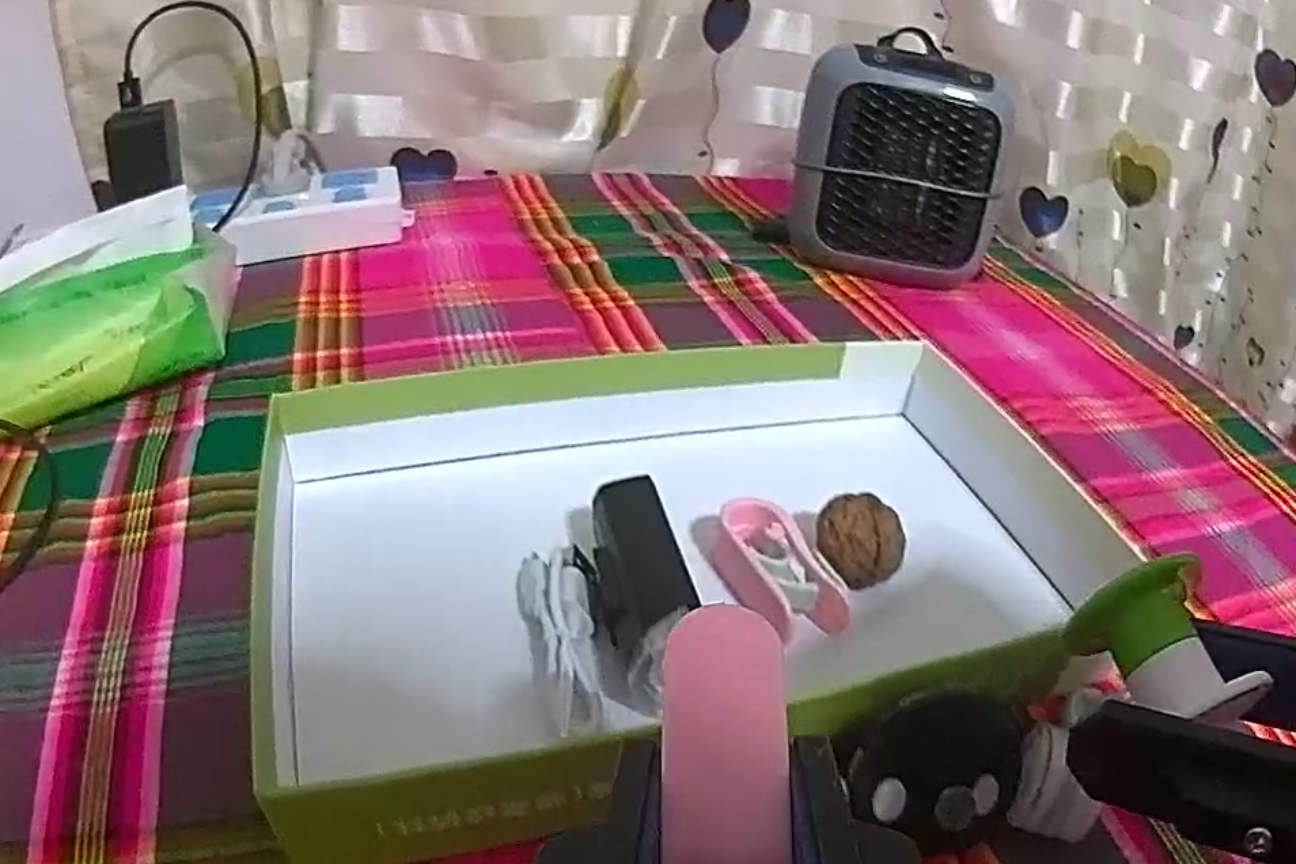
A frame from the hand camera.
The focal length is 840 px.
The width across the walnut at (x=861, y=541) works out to 0.029 m.
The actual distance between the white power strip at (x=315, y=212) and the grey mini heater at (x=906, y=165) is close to 0.322 m.
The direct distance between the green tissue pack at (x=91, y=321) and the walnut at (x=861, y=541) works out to 0.313 m.
